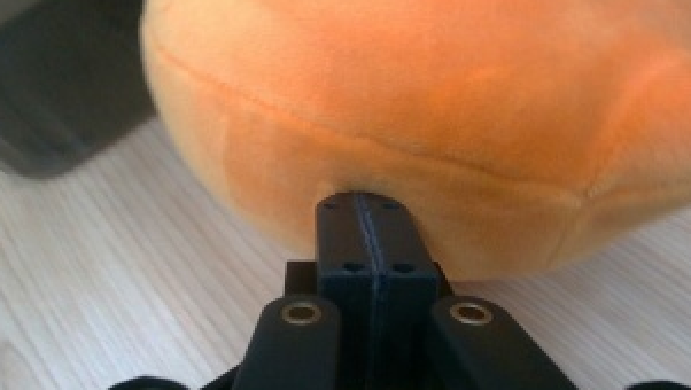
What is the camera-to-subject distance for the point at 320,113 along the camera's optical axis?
11.2 cm

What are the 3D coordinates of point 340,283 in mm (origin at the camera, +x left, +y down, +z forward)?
(1, 14, 78)

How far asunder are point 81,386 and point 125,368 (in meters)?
0.015

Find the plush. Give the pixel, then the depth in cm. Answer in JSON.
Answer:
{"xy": [464, 65], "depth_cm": 11.9}

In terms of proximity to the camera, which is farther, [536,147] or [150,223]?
[150,223]

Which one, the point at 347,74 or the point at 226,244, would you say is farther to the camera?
the point at 226,244

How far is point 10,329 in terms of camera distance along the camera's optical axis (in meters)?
0.168

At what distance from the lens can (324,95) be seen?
118 millimetres

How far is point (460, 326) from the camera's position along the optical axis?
0.071 metres

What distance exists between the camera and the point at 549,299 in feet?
0.523

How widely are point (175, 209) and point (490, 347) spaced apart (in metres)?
0.149

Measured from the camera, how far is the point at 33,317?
17.0cm

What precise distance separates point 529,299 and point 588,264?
0.023 m

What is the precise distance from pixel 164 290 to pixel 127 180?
0.054 meters

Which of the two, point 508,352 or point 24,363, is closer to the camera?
point 508,352

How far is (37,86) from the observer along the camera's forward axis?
170 millimetres

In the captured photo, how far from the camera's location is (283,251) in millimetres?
176

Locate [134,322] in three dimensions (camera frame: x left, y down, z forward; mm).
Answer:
(73, 44, 166)
